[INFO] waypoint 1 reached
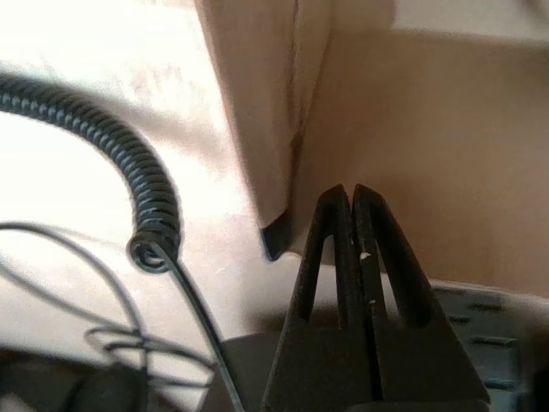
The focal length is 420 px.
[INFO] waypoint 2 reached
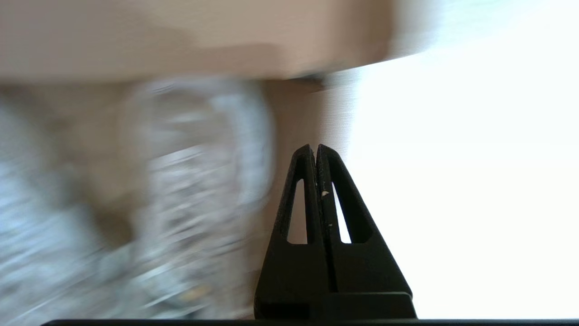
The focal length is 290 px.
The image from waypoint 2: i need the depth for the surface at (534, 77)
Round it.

12 inches.

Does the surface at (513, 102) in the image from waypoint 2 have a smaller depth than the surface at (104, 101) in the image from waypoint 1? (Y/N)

N.

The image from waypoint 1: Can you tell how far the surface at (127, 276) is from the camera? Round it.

19 inches.

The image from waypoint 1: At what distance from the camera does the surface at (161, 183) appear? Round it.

8 inches.

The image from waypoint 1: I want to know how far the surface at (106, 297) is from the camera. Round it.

23 inches.

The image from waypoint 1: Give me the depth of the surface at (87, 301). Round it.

24 inches.

